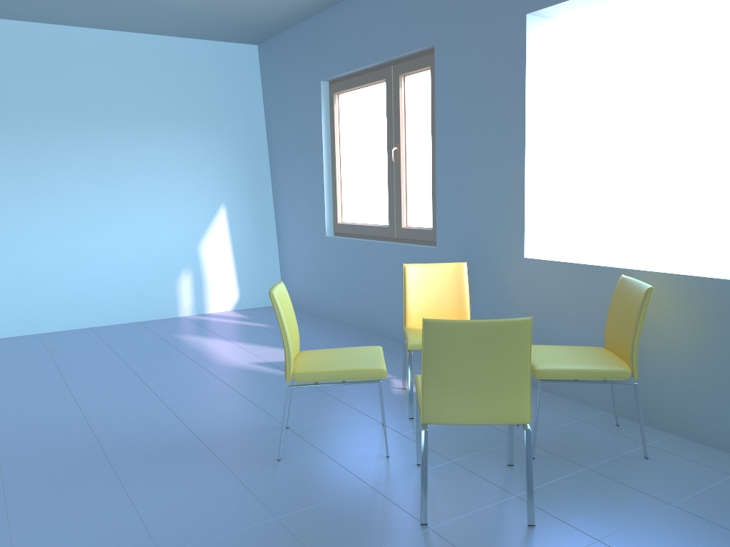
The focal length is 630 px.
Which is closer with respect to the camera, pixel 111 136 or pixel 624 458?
pixel 624 458

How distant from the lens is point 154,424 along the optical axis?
307 cm

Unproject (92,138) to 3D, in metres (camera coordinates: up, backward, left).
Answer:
(1.13, -5.30, 2.29)

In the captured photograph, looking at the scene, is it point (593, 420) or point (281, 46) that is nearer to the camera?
point (593, 420)

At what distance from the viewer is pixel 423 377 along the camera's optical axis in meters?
2.07

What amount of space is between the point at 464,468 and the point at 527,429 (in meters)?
0.52

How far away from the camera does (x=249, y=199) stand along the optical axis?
6.02m

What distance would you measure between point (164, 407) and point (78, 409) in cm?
45

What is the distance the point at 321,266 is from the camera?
17.8 ft

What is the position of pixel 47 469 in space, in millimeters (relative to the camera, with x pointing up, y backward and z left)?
(-805, -2592, 1302)

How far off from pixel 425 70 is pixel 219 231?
261 centimetres

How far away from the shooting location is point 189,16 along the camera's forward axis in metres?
5.05

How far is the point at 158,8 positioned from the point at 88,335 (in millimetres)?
2600

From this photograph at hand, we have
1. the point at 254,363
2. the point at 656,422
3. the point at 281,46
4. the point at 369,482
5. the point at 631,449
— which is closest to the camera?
the point at 369,482

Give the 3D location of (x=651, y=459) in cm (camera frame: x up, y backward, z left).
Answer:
(-75, -254, -115)

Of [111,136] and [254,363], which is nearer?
[254,363]

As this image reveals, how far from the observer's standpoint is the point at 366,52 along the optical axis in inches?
178

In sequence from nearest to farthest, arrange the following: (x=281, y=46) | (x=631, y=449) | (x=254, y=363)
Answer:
1. (x=631, y=449)
2. (x=254, y=363)
3. (x=281, y=46)

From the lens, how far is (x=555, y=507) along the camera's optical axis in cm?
219

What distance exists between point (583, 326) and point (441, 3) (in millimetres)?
2100

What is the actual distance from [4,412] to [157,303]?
2.34 meters

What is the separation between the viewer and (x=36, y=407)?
11.0 ft

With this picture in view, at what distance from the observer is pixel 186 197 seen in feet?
18.7
